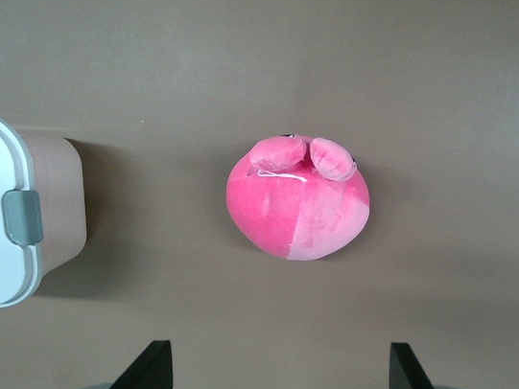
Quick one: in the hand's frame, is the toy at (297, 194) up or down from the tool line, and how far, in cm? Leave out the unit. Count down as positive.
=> -5.5
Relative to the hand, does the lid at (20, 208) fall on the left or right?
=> left
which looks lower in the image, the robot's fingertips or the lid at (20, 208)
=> the robot's fingertips
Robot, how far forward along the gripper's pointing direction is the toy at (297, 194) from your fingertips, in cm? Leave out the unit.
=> 26.8
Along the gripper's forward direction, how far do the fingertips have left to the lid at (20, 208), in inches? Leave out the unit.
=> 10.8
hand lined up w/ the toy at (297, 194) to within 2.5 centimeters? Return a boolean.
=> false
